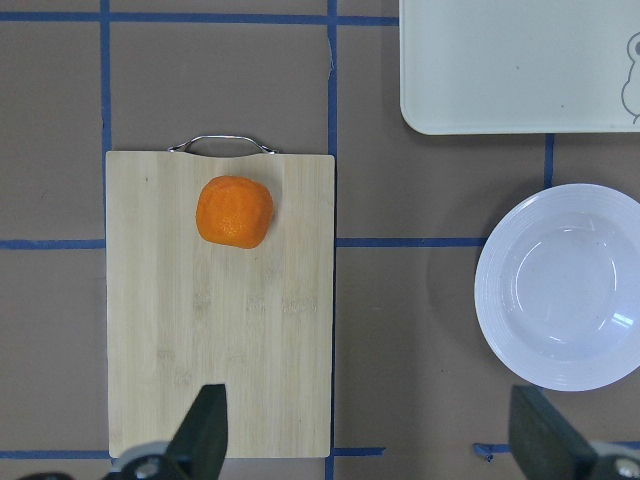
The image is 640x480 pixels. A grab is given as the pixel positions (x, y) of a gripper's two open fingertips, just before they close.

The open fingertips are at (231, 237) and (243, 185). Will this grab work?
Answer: No

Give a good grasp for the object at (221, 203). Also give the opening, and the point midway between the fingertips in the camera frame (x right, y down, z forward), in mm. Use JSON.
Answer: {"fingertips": [[188, 202], [279, 220]], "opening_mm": 90, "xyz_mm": [-87, -30, 455]}

